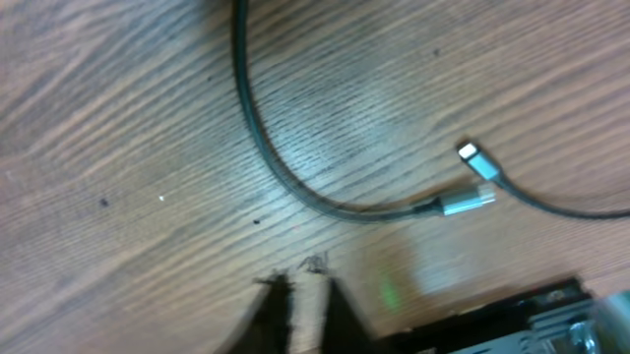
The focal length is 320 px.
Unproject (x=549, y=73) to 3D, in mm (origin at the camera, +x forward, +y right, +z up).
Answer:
(140, 106, 46)

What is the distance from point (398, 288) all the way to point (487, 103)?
0.489ft

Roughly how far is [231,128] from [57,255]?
0.129 m

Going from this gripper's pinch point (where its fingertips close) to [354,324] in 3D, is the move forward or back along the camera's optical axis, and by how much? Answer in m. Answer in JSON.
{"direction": "back", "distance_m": 0.030}

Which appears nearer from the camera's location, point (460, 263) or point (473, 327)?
point (460, 263)

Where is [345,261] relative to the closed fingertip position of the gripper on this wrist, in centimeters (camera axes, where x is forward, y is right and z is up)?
(11.3, 2.2, -2.1)

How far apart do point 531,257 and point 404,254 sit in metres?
0.102

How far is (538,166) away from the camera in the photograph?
0.175 metres

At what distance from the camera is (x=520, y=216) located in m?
0.201

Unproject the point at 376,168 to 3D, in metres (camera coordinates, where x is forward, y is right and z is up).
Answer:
(0.163, 0.033, 0.004)

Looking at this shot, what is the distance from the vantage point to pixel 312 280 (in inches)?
8.58

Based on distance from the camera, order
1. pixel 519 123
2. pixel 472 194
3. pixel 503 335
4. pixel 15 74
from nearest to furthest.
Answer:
pixel 15 74, pixel 519 123, pixel 472 194, pixel 503 335

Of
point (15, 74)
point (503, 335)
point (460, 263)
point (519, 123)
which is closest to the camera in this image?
point (15, 74)

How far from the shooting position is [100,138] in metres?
0.135

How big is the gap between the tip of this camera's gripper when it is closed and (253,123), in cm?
7.7

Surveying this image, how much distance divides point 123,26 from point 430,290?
0.250 m

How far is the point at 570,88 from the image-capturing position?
0.147m

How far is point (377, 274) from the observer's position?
8.76 inches

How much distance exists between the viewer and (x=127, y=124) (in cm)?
13.3

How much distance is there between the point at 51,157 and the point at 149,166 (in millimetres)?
40

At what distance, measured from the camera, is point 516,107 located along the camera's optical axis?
0.149 m

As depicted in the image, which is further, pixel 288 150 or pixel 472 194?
pixel 472 194

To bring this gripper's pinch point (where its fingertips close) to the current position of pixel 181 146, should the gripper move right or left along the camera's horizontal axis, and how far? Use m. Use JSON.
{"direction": "left", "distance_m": 0.058}

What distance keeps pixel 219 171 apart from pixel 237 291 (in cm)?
10.2

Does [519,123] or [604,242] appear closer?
[519,123]

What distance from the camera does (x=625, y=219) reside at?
8.48 inches

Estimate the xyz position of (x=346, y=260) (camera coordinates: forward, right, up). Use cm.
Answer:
(20.7, 2.3, -5.5)
